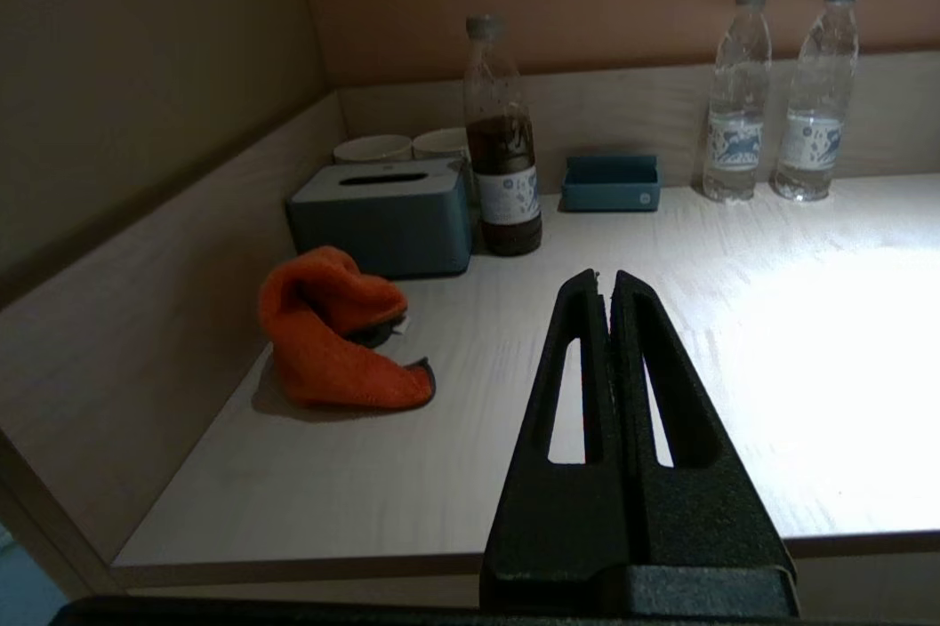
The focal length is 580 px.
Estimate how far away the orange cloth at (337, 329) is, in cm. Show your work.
Actual span ≈ 12.7 cm
Edge pixels: (309, 251), (367, 410)
Span in the image = √((367 - 309)² + (410 - 251)²) = 169 px
Depth = focal length × actual span / span in the image = 580 × 12.7 / 169 = 43.6 cm
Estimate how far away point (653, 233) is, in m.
0.646
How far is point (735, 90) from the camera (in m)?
0.638
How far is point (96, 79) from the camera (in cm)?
34.4
